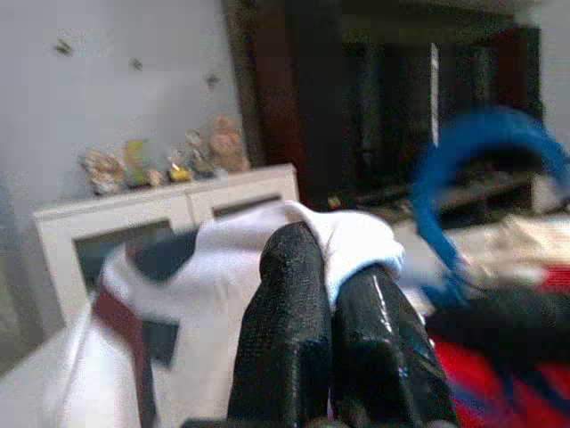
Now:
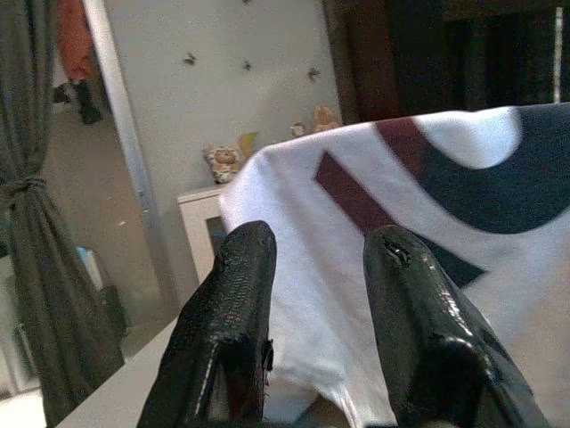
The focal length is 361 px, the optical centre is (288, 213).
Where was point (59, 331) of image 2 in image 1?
out of view
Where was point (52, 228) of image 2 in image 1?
out of view
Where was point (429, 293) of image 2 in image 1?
on the gripper
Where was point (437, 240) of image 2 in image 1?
hidden
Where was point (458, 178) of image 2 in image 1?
hidden
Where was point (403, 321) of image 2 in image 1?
on the gripper
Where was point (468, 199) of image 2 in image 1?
hidden
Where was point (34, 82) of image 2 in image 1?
out of view
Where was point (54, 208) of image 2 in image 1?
out of view
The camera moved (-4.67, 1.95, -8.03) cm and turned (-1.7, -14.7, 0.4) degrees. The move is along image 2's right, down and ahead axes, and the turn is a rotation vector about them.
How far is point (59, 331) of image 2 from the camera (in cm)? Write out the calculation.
In image 1: out of view, so can't triangulate
Depth by eye ≈ 121.6 cm
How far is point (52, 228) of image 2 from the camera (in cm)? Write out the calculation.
In image 1: out of view, so can't triangulate
Depth by eye ≈ 119.2 cm
